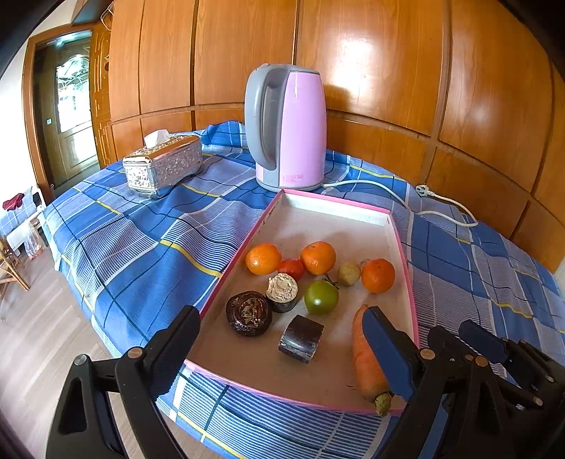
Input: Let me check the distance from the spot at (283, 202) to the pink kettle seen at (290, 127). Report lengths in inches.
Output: Straight line: 5.2 inches.
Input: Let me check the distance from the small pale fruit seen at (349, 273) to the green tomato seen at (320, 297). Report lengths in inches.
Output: Straight line: 2.2 inches.
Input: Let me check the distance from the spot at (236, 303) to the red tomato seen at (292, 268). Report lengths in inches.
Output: Straight line: 2.7 inches.
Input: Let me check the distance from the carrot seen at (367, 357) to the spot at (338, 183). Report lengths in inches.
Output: Straight line: 14.9 inches.
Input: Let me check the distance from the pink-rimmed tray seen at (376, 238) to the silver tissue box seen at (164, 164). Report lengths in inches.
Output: Straight line: 16.7 inches.
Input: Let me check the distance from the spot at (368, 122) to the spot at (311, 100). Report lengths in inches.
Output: Straight line: 9.1 inches.
